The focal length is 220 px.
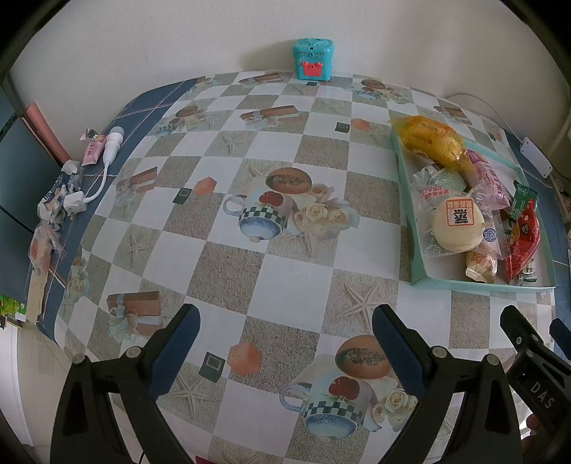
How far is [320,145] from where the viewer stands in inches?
10.61

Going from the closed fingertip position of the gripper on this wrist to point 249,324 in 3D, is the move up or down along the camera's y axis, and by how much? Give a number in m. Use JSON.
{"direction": "down", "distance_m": 0.036}

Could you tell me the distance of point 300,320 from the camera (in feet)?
0.598

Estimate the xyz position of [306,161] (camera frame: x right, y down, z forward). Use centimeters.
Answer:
(2.7, -10.5, 25.8)

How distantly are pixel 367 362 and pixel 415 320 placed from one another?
60mm

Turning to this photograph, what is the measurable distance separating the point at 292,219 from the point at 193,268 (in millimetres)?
114

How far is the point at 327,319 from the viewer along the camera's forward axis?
181 millimetres

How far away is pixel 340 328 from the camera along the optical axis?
0.579 ft

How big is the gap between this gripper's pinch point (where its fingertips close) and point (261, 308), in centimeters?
6.6

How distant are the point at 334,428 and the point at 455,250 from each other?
193 mm

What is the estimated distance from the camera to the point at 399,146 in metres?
0.222

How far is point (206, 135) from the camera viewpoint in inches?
11.97

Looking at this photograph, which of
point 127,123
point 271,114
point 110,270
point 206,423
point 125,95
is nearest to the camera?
point 206,423

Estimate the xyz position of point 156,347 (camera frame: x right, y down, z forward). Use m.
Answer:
(-0.050, 0.040, 0.069)

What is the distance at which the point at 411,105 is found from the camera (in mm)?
313

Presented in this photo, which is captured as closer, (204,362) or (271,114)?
(204,362)

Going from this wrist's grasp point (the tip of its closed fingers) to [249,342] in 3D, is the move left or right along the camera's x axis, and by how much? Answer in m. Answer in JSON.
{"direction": "left", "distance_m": 0.031}

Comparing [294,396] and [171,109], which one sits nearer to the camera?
[294,396]

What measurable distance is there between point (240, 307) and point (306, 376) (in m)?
0.086

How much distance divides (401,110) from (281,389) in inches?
17.87

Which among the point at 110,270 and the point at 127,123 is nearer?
the point at 110,270

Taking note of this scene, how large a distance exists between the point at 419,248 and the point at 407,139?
5.82 inches

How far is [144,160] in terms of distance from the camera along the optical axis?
0.301 metres

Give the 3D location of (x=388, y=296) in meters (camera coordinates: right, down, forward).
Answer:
(0.096, 0.047, 0.183)

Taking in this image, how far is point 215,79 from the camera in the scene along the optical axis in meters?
0.406

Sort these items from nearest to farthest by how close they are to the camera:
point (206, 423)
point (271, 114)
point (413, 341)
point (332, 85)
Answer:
point (413, 341), point (206, 423), point (271, 114), point (332, 85)

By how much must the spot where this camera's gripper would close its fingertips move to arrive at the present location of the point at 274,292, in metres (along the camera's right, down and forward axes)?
(-0.009, 0.008, 0.065)
